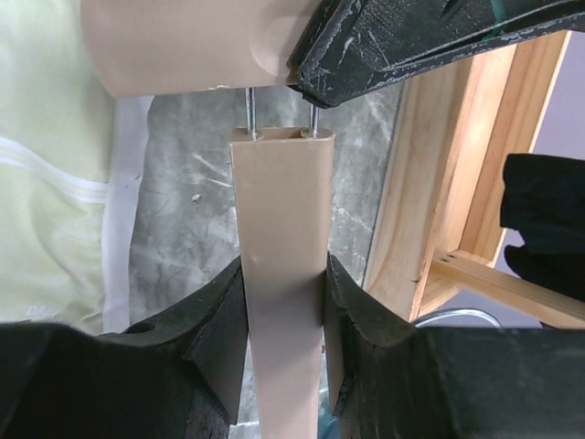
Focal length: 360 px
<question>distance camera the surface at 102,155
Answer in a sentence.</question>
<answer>The depth of the surface at 102,155 is 0.135m.</answer>
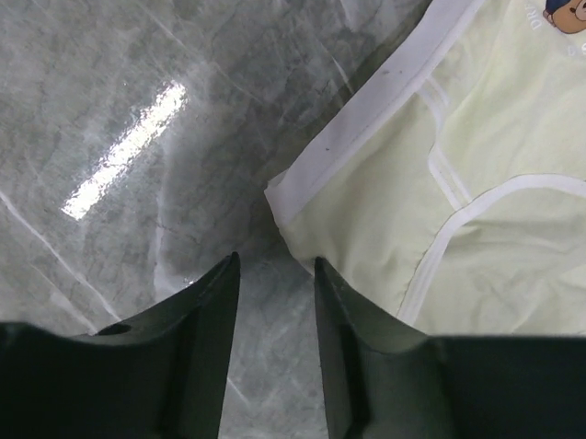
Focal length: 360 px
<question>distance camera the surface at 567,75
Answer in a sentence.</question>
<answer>The depth of the surface at 567,75 is 0.152m.</answer>
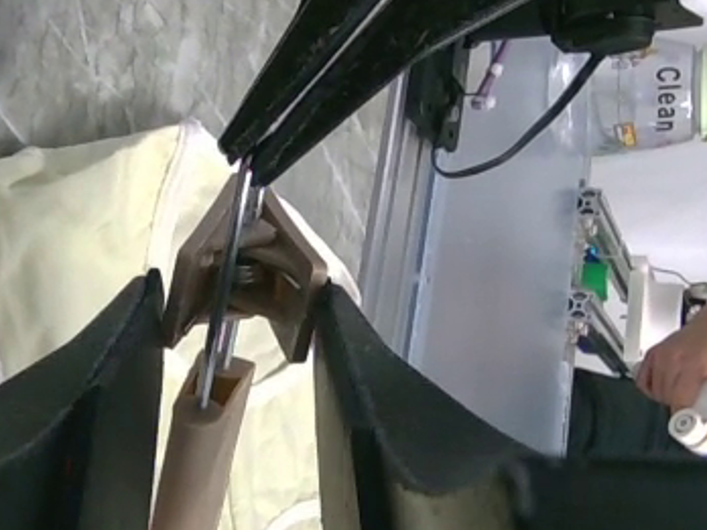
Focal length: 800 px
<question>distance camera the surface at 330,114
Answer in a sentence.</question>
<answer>The depth of the surface at 330,114 is 0.126m.</answer>
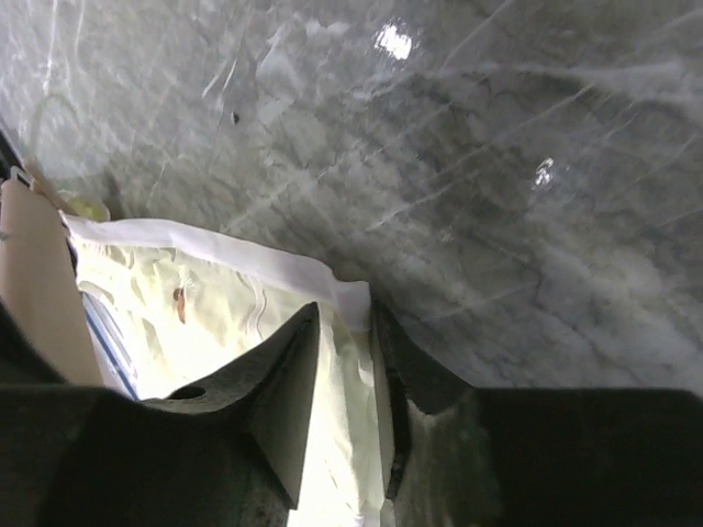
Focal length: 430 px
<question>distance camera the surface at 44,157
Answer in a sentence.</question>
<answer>The depth of the surface at 44,157 is 0.377m.</answer>
